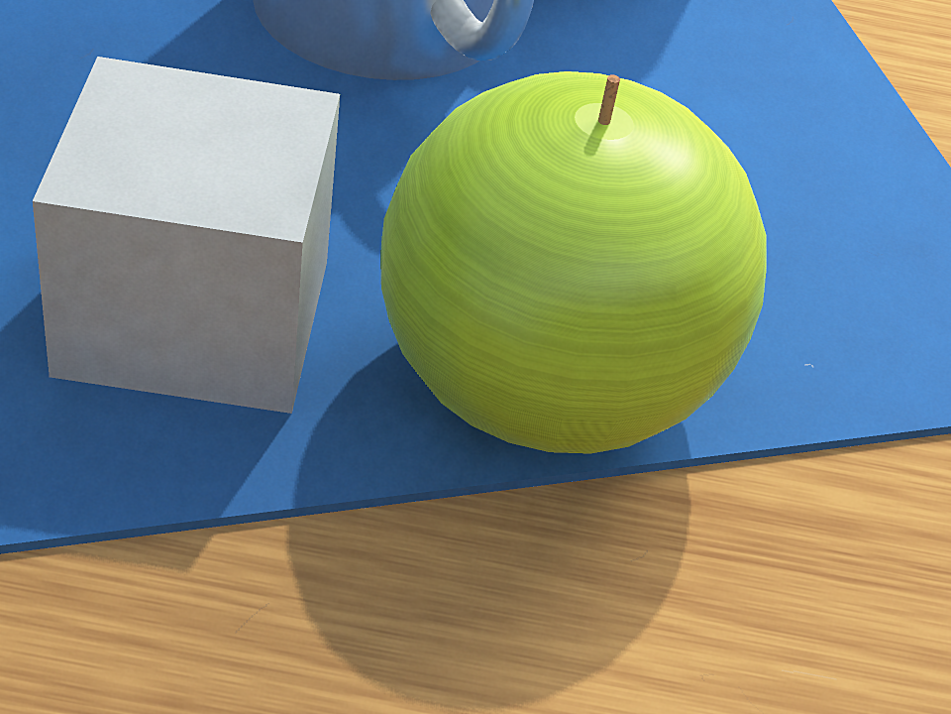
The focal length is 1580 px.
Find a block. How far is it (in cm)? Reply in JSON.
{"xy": [186, 233], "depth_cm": 31.5}
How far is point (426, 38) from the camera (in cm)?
43.4
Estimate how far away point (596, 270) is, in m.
0.299
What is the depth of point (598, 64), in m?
0.459
